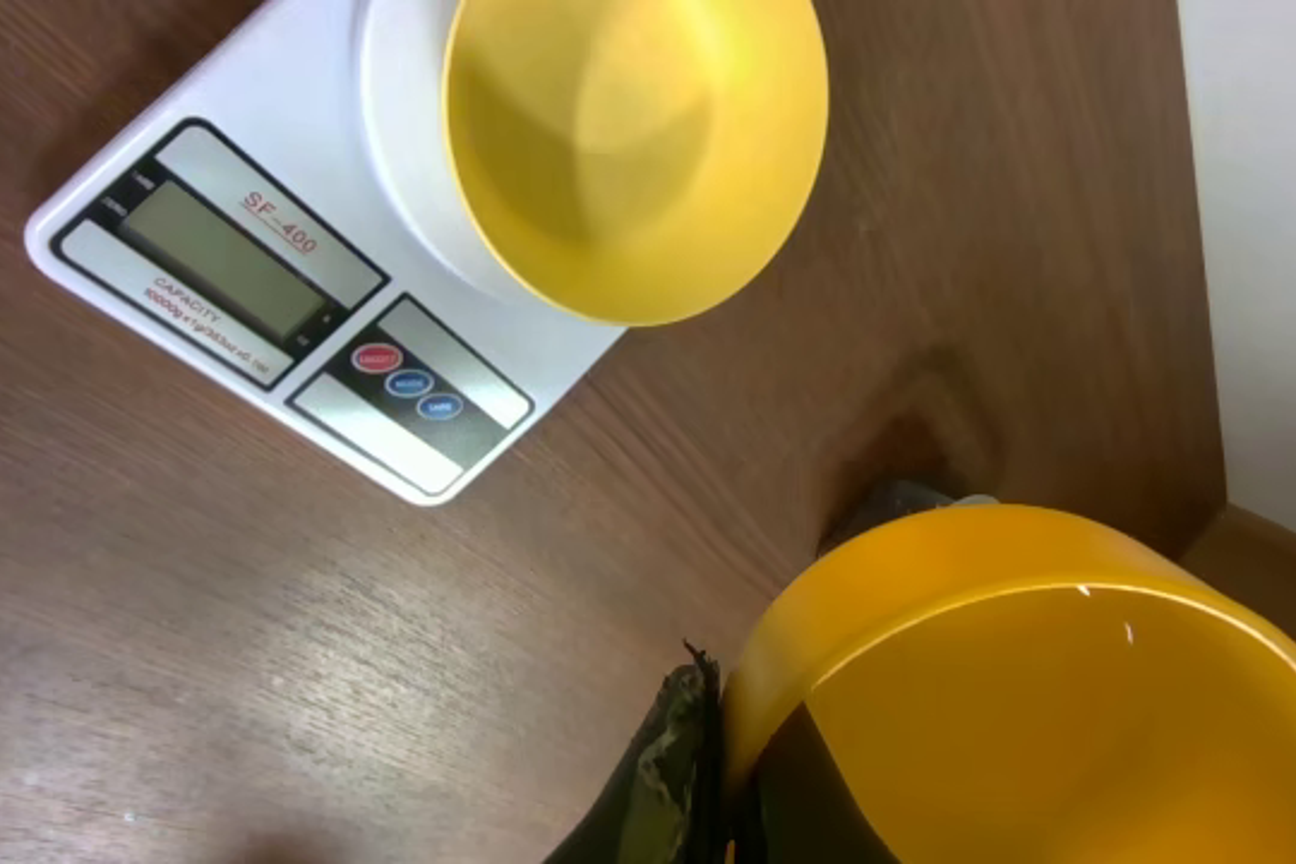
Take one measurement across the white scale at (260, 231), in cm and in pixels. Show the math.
Physical size: about 15.2 cm
Opposite edges: (191, 72), (518, 436)
Size in the image = sqrt((518 - 191)^2 + (436 - 72)^2) = 489 px
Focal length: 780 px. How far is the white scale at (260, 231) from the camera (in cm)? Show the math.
Depth = focal length * physical size / size in the image = 780 * 15.2 / 489 = 24.2 cm
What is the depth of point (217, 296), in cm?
23.6
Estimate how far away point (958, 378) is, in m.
0.489
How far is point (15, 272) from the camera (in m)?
0.222
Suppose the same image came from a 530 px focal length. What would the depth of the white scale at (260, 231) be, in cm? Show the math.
Depth = focal length * physical size / size in the image = 530 * 15.2 / 489 = 16.5 cm
